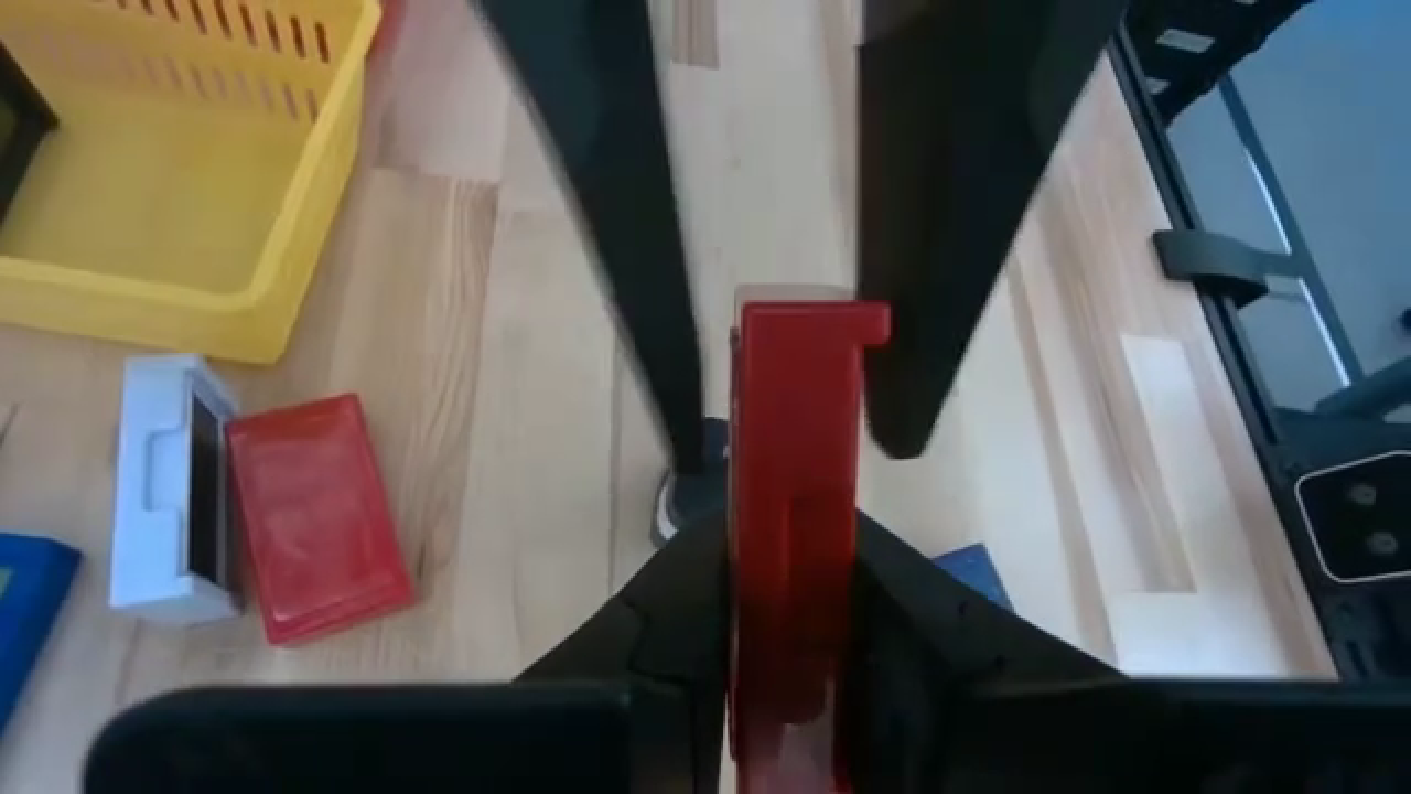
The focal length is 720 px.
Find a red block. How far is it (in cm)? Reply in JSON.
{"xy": [320, 532], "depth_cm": 18.6}
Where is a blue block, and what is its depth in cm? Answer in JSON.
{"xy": [36, 561], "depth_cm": 16.9}
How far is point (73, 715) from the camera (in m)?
0.171
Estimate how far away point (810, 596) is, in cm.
8.0
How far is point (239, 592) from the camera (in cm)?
18.7
